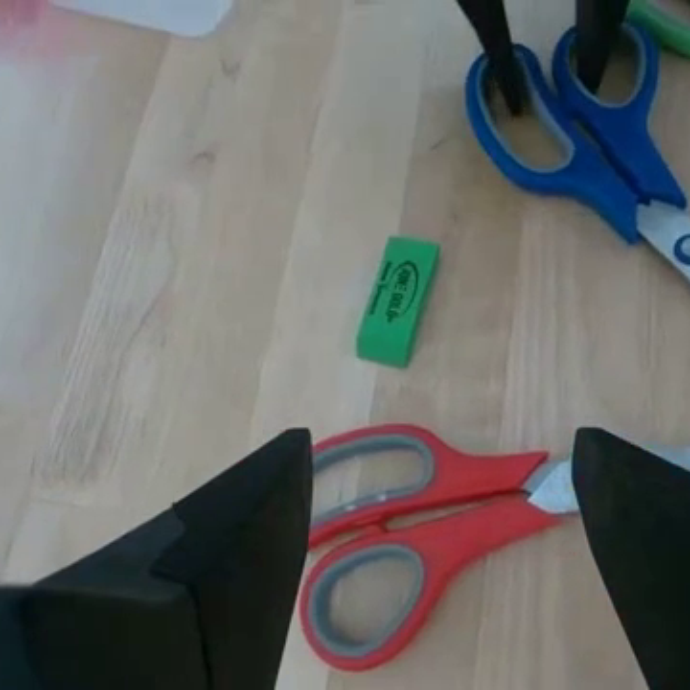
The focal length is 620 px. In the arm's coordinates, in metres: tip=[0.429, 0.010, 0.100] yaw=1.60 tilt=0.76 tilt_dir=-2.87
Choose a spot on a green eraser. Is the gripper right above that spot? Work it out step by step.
Green eraser: at (409, 261)
Where the gripper would land: (492, 519)
Offset right in the image: about -0.024 m
Offset up in the image: about 0.095 m
Image right, in the arm's axes = (cos(yaw), sin(yaw)) = (cos(1.60), sin(1.60)) = (-0.029, 1.000)
Image up, in the arm's axes = (-sin(yaw), cos(yaw)) = (-1.000, -0.029)
Move = offset right * image right + offset up * image up = -0.024 * (-0.029, 1.000) + 0.095 * (-1.000, -0.029) = (-0.094, -0.027) m
New position = tip + move = (0.429, 0.010) + (-0.094, -0.027) = (0.335, -0.017) m
Length of the move = sqrt((-0.094)^2 + (-0.027)^2) = 0.098 m
Lined up (within 0.02 m)? 0.098 >= 0.02, so no
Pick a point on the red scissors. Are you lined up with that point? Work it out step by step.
Red scissors: at (524, 482)
Where the gripper would land: (492, 519)
Offset right in the image: about 0.011 m
Offset up in the image: about 0.012 m
Image right, in the arm's axes = (cos(yaw), sin(yaw)) = (cos(1.60), sin(1.60)) = (-0.029, 1.000)
Image up, in the arm's axes = (-sin(yaw), cos(yaw)) = (-1.000, -0.029)
Move = offset right * image right + offset up * image up = 0.011 * (-0.029, 1.000) + 0.012 * (-1.000, -0.029) = (-0.012, 0.011) m
New position = tip + move = (0.429, 0.010) + (-0.012, 0.011) = (0.417, 0.021) m
Length of the move = sqrt((-0.012)^2 + 0.011^2) = 0.016 m
Lined up (within 0.02 m)? 0.016 < 0.02, so yes
